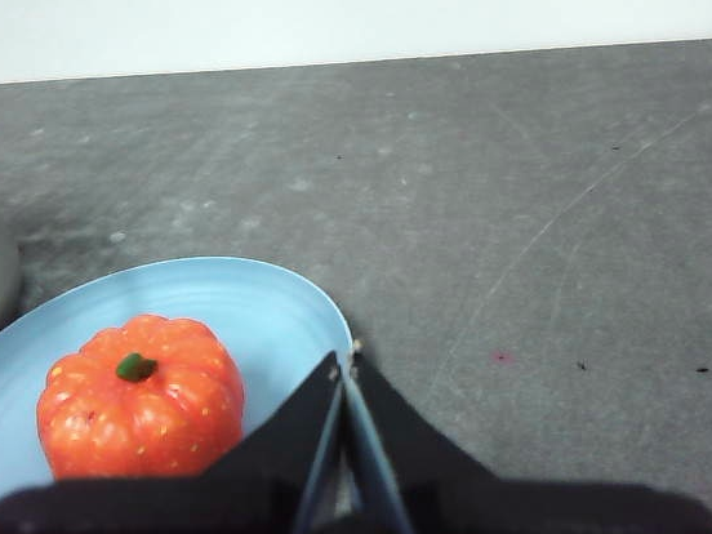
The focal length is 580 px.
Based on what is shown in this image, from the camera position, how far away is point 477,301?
329 millimetres

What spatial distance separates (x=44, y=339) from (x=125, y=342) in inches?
4.20

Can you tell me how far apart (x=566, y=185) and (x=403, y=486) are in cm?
38.7

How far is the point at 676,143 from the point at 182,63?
616 millimetres

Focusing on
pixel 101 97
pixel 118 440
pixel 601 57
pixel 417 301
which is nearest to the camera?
pixel 118 440

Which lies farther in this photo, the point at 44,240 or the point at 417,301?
the point at 44,240

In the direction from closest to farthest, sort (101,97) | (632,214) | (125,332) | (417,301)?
(125,332)
(417,301)
(632,214)
(101,97)

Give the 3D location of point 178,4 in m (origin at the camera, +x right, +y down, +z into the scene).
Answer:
(-0.229, -0.339, 0.741)

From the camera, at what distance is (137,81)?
0.77 meters

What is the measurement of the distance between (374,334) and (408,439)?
0.744 ft

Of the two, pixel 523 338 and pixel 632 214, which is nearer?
pixel 523 338

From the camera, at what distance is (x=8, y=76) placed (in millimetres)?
840

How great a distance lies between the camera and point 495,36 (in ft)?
2.31

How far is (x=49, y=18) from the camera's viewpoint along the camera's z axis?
78.0cm

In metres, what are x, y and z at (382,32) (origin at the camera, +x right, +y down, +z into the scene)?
(0.033, -0.293, 0.722)

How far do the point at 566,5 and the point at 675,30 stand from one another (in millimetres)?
125

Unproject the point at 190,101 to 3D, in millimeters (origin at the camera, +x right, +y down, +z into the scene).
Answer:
(-196, -197, 682)

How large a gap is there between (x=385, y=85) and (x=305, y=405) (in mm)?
597

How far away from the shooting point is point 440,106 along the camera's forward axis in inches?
22.74

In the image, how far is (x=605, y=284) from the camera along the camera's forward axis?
32.9cm

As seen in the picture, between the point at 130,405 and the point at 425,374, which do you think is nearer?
the point at 130,405

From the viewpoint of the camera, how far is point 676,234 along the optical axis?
1.178 feet

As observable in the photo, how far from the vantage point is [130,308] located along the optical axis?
0.34 meters
